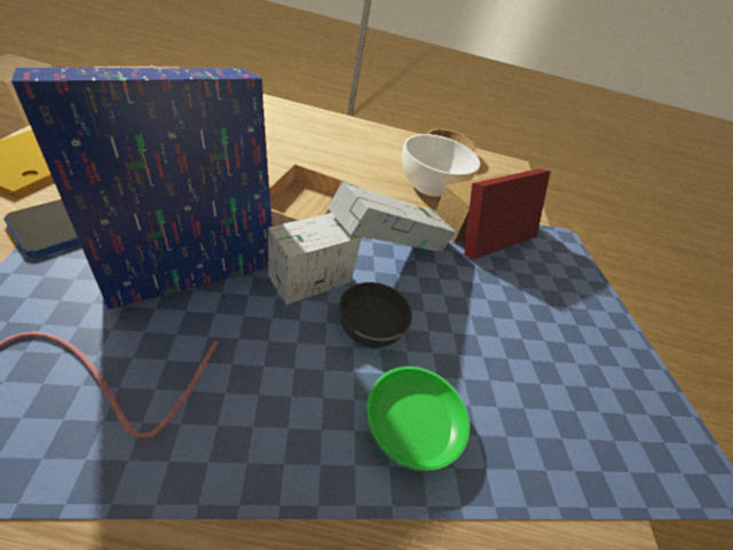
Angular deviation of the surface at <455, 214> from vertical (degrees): 0
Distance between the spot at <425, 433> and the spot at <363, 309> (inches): 5.0
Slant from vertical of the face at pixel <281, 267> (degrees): 0
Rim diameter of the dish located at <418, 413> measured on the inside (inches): 3.0
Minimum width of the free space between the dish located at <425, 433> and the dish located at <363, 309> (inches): 1.1
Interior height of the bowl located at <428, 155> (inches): 2.0
